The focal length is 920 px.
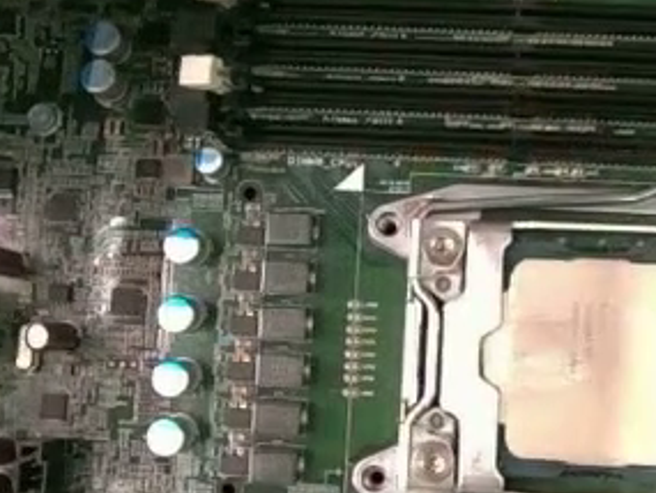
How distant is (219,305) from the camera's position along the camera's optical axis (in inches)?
8.27

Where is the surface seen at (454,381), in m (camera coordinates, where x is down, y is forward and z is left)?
(0.029, 0.195, -0.027)

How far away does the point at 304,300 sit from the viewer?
0.207m

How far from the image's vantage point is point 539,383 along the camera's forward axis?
0.191 metres

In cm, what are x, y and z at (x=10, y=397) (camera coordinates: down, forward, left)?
(3.4, 21.4, 7.1)

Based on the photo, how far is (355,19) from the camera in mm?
210

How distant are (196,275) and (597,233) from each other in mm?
90

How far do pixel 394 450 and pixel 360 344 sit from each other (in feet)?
0.080

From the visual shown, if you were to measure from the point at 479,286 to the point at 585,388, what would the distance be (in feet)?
0.102

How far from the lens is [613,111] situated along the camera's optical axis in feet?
0.657

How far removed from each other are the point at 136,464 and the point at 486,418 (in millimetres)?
78

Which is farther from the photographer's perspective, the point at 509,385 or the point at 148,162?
the point at 148,162

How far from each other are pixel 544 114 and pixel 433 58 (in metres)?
0.028

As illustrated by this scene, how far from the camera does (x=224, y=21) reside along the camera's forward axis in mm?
203

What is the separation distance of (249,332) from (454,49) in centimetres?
7.9

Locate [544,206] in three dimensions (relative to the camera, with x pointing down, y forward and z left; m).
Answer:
(-0.009, 0.199, -0.048)

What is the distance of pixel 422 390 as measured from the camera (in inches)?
7.77

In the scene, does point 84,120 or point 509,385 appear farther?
point 84,120

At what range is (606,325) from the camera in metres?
0.190

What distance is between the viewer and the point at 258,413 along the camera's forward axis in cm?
19.9

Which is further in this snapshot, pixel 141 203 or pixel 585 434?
pixel 141 203
